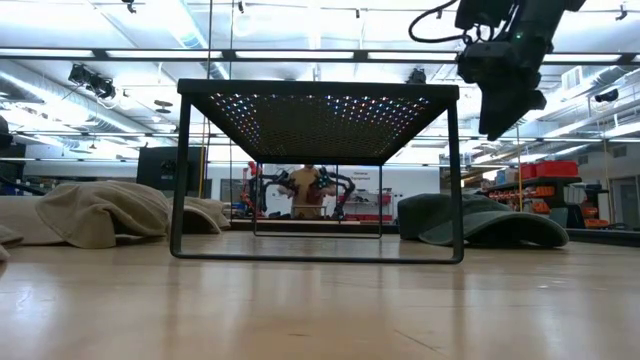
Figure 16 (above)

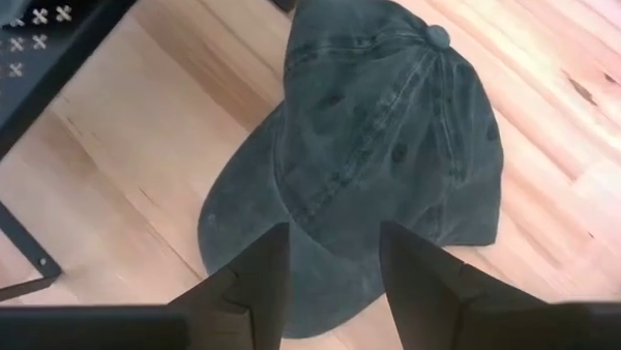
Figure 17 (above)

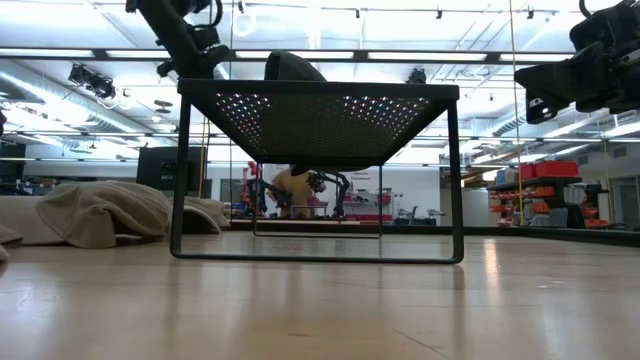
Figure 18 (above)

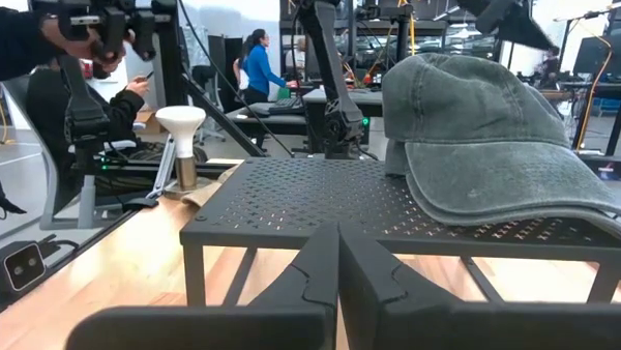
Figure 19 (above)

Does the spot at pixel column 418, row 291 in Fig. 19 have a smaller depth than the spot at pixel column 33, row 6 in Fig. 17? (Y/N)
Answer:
Y
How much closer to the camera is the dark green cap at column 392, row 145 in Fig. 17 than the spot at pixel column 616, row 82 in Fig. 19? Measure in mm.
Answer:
3408
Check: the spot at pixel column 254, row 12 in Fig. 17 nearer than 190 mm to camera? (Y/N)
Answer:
N
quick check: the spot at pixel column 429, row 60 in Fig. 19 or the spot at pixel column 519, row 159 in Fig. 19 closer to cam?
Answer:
spot at pixel column 519, row 159 in Fig. 19
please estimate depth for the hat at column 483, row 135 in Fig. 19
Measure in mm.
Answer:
282
